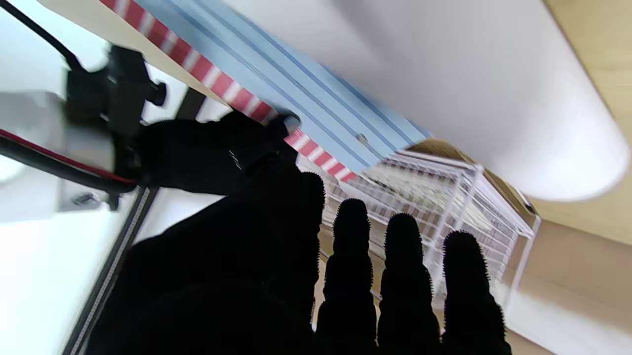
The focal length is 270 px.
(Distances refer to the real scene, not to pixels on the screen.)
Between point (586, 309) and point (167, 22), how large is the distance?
540mm

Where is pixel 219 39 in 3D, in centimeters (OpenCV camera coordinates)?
(-8.1, -11.0, 21.2)

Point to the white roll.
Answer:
(474, 93)

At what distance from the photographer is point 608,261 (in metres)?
0.33

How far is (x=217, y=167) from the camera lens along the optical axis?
0.737 ft

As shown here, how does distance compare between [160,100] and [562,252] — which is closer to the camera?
[160,100]

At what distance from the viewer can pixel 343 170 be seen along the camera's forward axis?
0.32m

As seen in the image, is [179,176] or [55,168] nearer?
[55,168]

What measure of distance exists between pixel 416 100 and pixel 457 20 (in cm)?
8.1

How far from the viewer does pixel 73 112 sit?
0.16 m

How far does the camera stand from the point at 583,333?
12.58 inches

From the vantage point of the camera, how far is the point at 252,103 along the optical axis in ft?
0.84

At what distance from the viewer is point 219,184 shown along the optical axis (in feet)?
0.75

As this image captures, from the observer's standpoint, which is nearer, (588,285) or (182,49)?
(182,49)

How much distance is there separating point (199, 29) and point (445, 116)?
0.654 feet

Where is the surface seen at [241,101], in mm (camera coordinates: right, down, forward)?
(-76, -73, 255)

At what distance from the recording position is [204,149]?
8.69 inches

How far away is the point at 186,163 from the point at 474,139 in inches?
8.95
